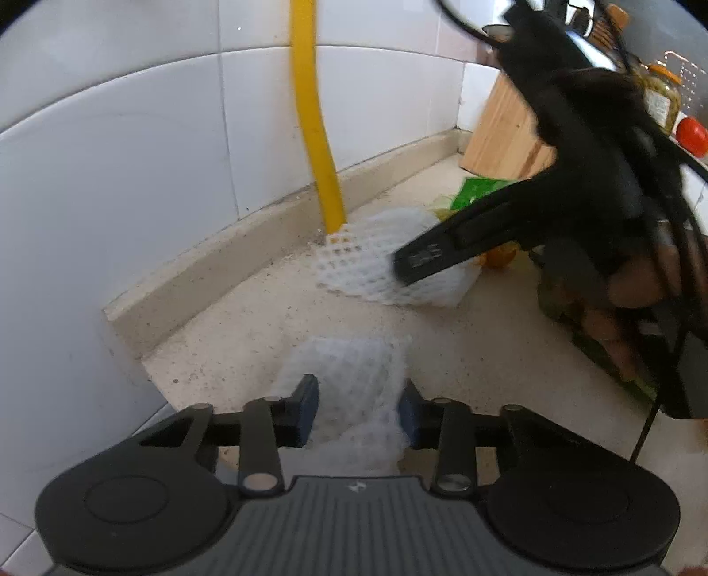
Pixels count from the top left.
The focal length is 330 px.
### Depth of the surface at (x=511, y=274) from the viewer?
about 26.6 centimeters

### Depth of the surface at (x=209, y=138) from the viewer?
about 18.1 centimeters

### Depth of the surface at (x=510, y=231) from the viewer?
about 12.5 centimeters

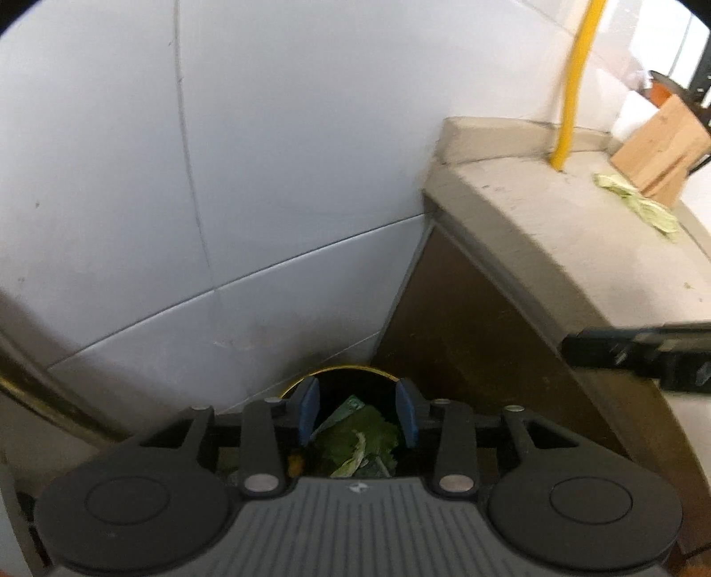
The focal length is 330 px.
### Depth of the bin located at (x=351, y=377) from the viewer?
about 45.9 centimeters

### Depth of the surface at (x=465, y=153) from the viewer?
about 26.2 centimeters

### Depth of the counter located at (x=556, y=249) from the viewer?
about 22.1 centimeters

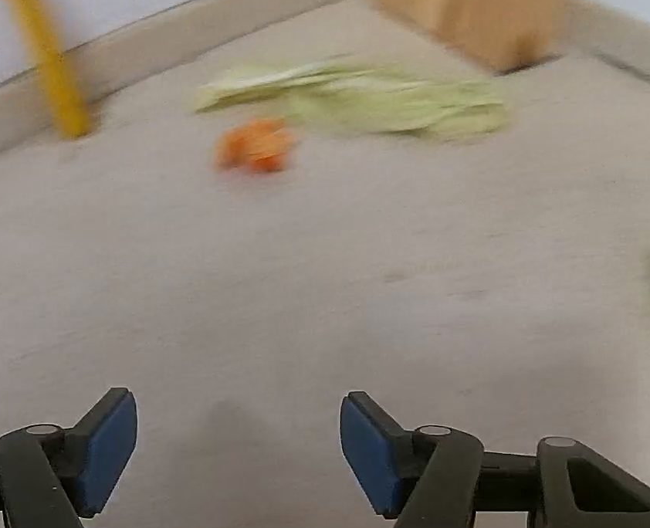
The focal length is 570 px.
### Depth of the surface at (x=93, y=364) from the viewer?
about 23.0 centimeters

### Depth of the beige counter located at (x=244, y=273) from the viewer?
about 26.7 centimeters

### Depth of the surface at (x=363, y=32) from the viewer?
about 44.3 centimeters

